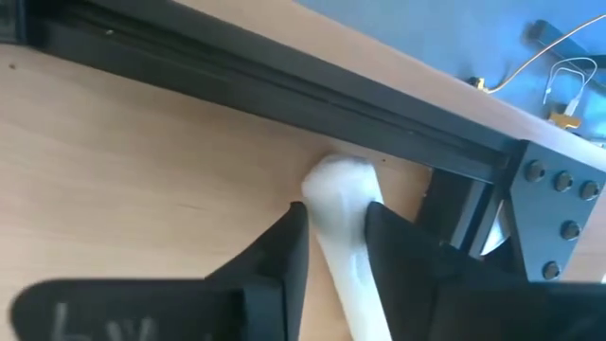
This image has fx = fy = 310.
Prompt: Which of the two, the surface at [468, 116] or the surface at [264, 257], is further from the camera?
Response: the surface at [468, 116]

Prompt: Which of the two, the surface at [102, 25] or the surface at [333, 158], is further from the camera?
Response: the surface at [333, 158]

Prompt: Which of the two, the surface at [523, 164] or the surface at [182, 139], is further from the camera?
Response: the surface at [523, 164]

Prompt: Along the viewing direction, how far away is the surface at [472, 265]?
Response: 2.5in

